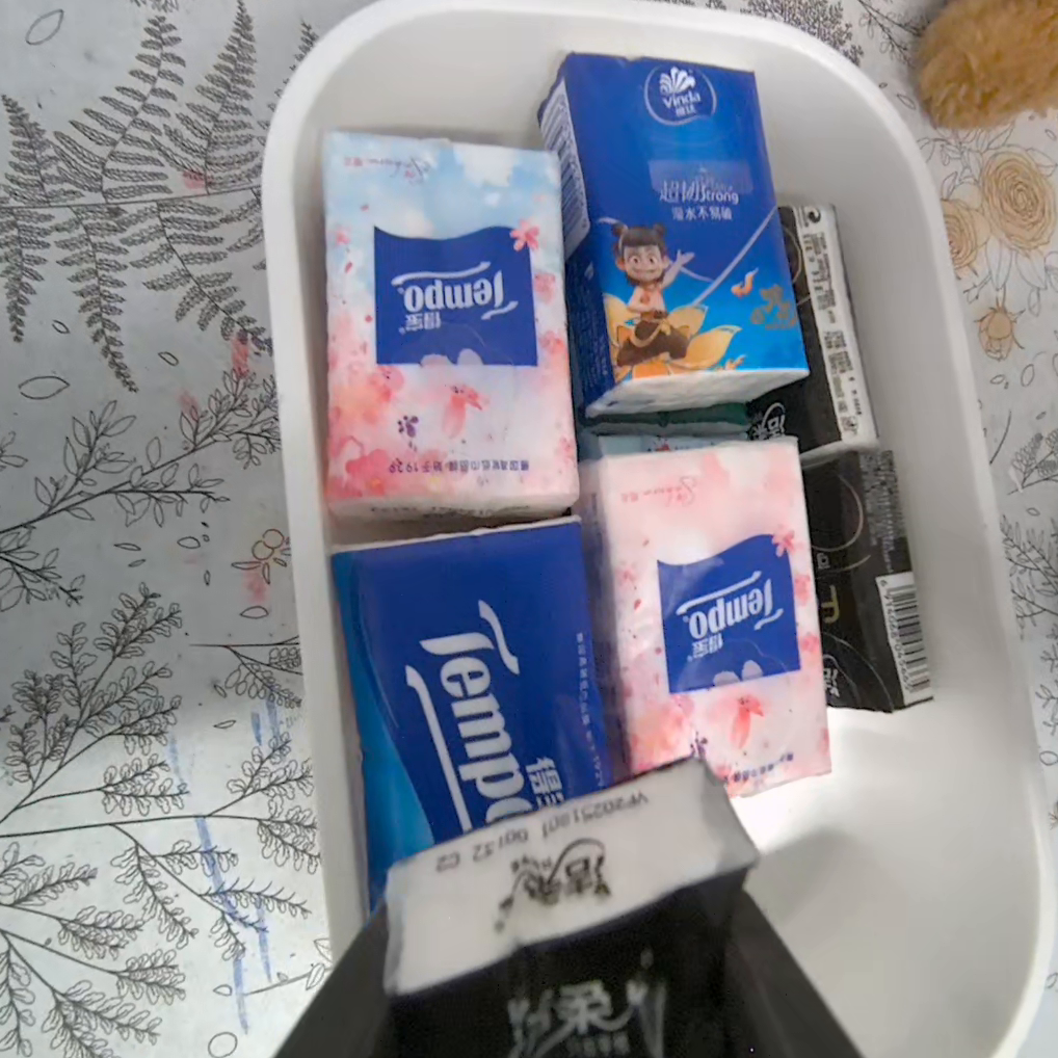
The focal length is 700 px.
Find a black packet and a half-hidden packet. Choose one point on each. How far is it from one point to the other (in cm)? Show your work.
Black packet: pixel (869, 612), depth: about 19.9 cm
Half-hidden packet: pixel (460, 612), depth: about 14.5 cm
Offset across the image: about 10.9 cm
Depth offset = 19.9 - 14.5 = 5.4 cm
Straight-line distance = sqrt(offset across the image^2 + depth offset^2) = sqrt(10.9^2 + 5.4^2) = 12.2 cm
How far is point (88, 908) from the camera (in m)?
0.169
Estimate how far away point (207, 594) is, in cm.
18.4
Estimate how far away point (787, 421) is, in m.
0.208
